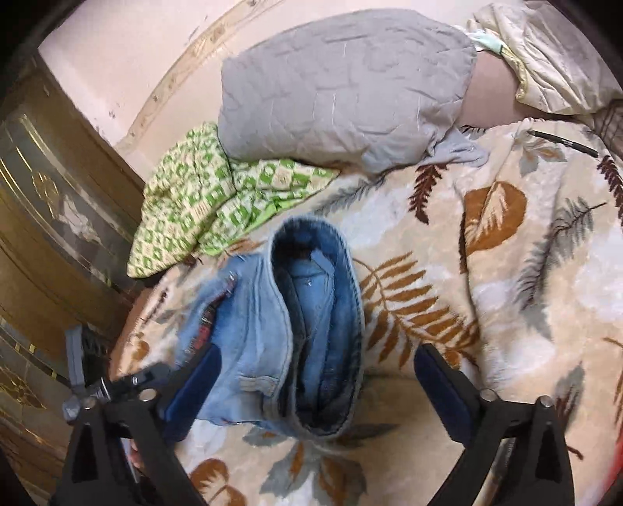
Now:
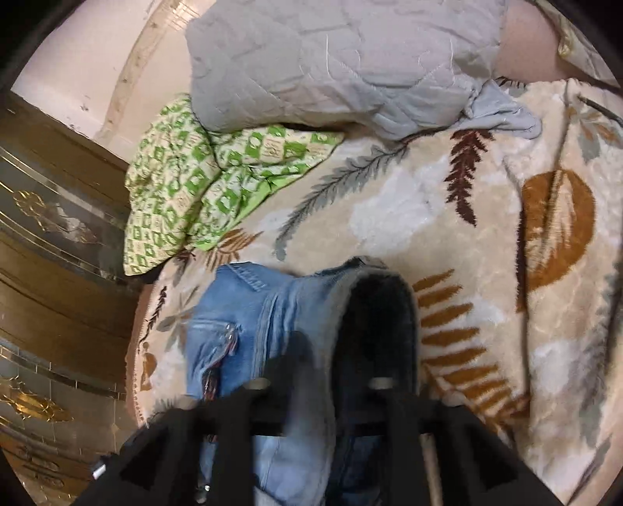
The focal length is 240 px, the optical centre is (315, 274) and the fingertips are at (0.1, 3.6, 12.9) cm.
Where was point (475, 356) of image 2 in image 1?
[430, 304]
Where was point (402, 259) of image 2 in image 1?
[374, 248]
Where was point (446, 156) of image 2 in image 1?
[412, 183]
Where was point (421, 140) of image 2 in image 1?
[394, 173]
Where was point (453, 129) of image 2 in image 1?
[418, 164]
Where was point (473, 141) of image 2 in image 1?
[432, 172]
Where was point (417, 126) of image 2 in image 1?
[392, 162]
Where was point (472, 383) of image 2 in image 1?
[431, 323]
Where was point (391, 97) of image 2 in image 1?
[374, 141]
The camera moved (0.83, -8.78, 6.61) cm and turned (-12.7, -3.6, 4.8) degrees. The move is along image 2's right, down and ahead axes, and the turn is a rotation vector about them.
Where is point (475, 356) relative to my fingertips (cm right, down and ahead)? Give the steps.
Same point in image 1: (430, 304)
Lens distortion: too large to triangulate
Estimated depth ≈ 13.9 cm
Right of the camera ≈ 11.6 cm
Down from the camera ≈ 6.0 cm
From the fingertips = (right, down, depth) - fingertips = (11.6, 6.0, 13.9) - (0.1, 3.6, 12.9) = (11.5, 2.4, 1.0) cm
Between the fingers? no
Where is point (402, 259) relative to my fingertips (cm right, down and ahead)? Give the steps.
Same point in image 1: (374, 248)
Lens distortion: small
Without the rotation = (374, 248) rotated by (12.7, 3.6, -4.8) degrees = (389, 185)
Shift in y = 185 - 259 = -74 px
Pixels from centre = 185 - 274 = -89 px
Depth = (focal length * move down - pixels from centre * move ahead) / shift = (240 * (-8.78) - (-89) * 6.61) / (-74) = (-2107.2 - (-588.29)) / (-74) = -1518.91 / (-74) = 20.5 cm
Right of the camera ≈ 7.7 cm
Down from the camera ≈ -1.3 cm
From the fingertips = (right, down, depth) - fingertips = (7.7, -1.3, 20.5) - (0.1, 3.6, 12.9) = (7.6, -4.9, 7.6) cm
Between the fingers? no
